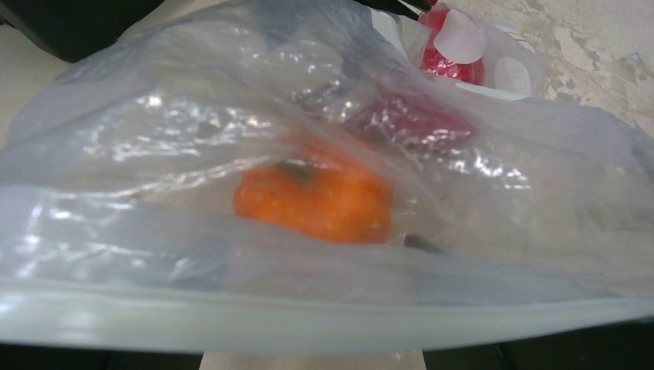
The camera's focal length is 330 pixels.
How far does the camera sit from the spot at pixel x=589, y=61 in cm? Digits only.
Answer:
25.5
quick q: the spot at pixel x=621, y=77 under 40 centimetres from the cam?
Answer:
yes
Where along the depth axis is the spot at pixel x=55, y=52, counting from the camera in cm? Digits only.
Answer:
27.4
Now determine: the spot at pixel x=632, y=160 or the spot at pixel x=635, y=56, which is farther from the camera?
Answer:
spot at pixel x=635, y=56
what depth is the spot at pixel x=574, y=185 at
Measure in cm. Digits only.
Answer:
20.1
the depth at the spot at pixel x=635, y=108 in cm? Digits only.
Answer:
23.1
